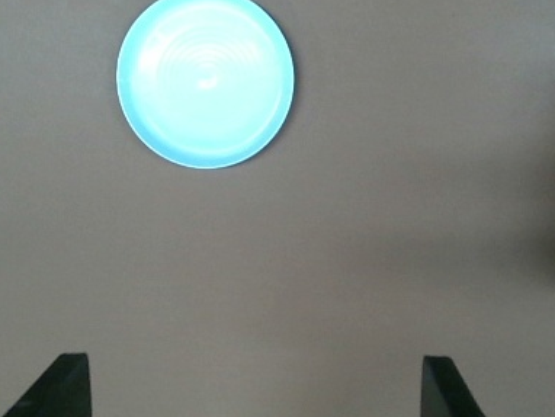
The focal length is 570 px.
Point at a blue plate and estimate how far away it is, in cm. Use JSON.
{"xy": [204, 74], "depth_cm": 59.2}
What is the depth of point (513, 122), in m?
0.59
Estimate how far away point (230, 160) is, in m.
0.60
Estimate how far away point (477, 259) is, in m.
0.61
